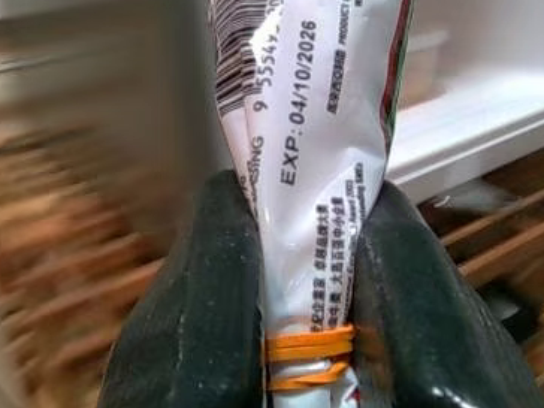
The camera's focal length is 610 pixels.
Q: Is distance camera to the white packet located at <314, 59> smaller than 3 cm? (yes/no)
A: no
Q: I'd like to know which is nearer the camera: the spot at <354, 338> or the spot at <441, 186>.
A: the spot at <354, 338>
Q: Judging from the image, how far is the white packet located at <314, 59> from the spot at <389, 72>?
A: 1 cm
